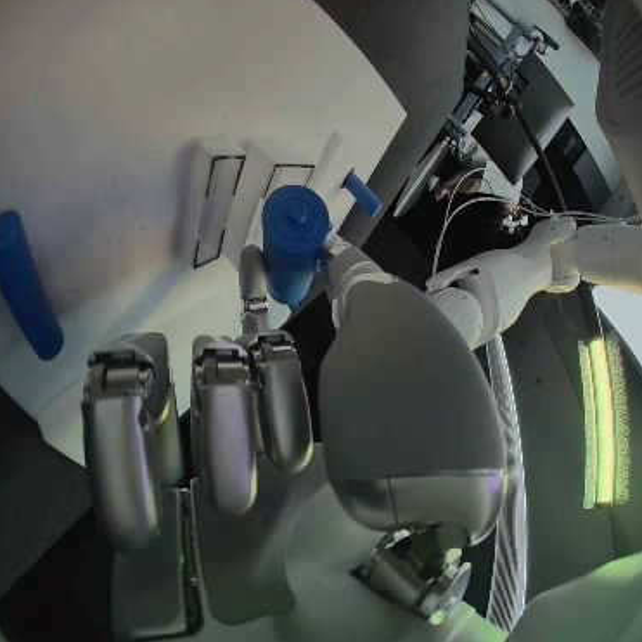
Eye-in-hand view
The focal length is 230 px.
Prompt: I need the depth offset of point (265, 189) relative to point (267, 77), please.
Response: Roughly 30 mm.

Prompt: Range to point (211, 192)?
Response: Roughly 89 mm.

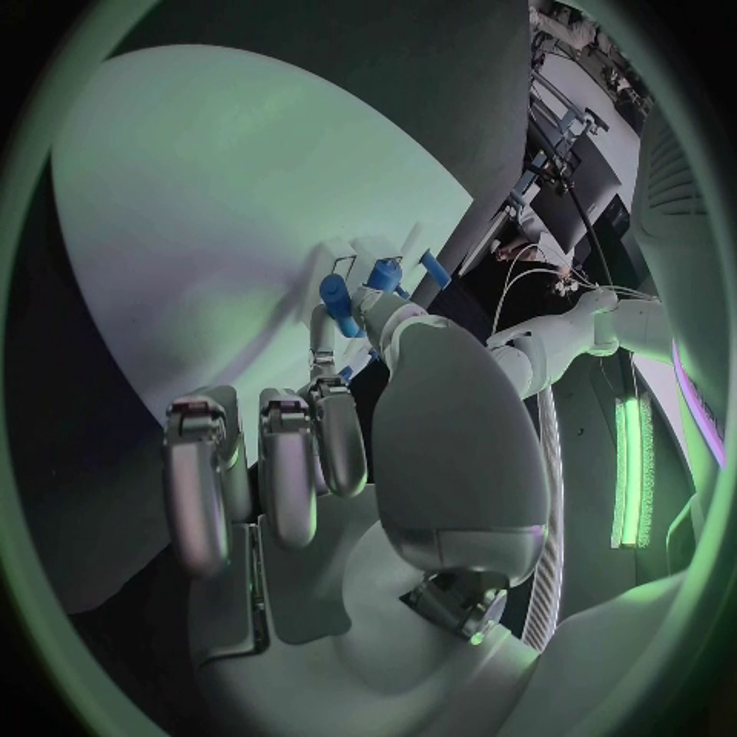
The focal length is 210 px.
Prompt: Range to point (321, 263)?
Response: Roughly 112 mm.

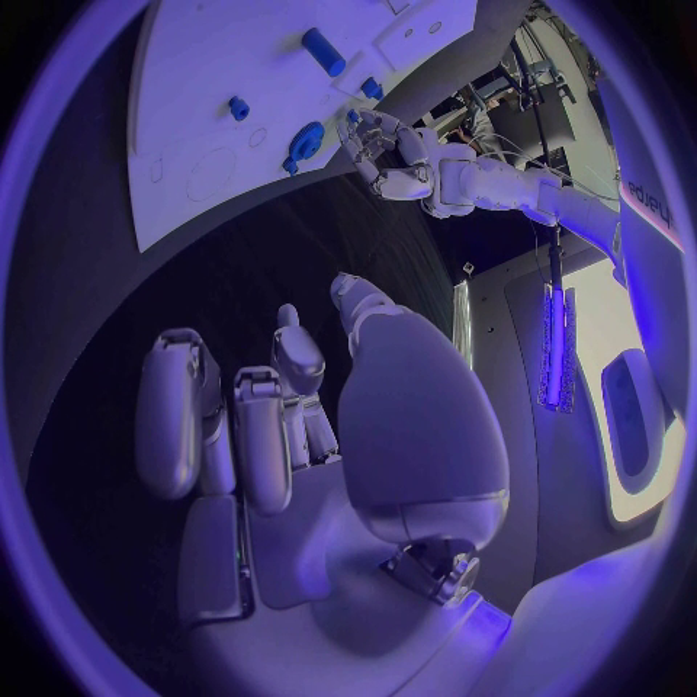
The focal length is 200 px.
Prompt: Range to point (273, 170)?
Response: Roughly 250 mm.

